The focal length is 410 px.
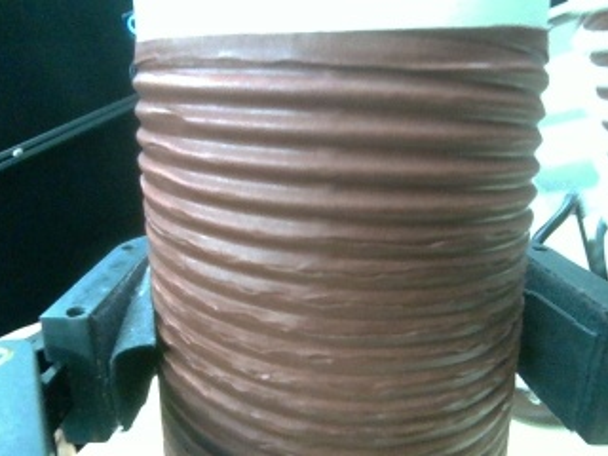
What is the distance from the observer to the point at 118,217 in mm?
1263

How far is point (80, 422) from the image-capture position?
0.065 metres

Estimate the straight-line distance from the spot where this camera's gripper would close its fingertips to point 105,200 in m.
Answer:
1.282

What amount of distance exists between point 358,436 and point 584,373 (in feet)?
0.127

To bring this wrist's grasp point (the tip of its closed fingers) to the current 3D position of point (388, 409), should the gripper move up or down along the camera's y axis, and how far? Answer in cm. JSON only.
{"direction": "down", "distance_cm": 2.0}

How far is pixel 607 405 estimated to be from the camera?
0.067 m

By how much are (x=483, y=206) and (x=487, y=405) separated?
0.035 meters

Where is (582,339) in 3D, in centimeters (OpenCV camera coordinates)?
(4.5, 1.8, 6.8)

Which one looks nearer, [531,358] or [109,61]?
[531,358]

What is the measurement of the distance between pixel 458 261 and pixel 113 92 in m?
1.414

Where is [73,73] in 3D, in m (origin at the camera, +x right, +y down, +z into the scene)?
(-0.678, -0.455, 1.181)

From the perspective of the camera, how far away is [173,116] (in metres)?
0.056

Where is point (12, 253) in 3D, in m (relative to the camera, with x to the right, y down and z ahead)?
(-0.777, 0.068, 1.064)

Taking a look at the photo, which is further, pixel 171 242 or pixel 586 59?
pixel 586 59

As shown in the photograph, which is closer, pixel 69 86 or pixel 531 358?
pixel 531 358

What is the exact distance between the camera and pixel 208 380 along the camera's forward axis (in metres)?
0.062

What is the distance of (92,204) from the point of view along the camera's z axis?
1.211 m

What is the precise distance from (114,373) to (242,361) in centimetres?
2.2

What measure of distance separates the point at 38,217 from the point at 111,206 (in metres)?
0.200

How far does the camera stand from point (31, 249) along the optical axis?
3.594ft

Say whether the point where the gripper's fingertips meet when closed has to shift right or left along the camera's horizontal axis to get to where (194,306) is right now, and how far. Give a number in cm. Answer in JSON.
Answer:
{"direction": "left", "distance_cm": 2.1}

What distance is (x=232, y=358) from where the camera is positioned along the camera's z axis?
60mm

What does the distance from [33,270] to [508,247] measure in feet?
4.248

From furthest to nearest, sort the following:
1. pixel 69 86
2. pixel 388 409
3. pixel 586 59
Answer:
1. pixel 69 86
2. pixel 586 59
3. pixel 388 409

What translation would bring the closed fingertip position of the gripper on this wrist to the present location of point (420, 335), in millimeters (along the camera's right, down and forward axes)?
(12, 9, -53)

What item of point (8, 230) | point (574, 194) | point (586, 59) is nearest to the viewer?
point (586, 59)

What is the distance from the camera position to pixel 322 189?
0.171ft
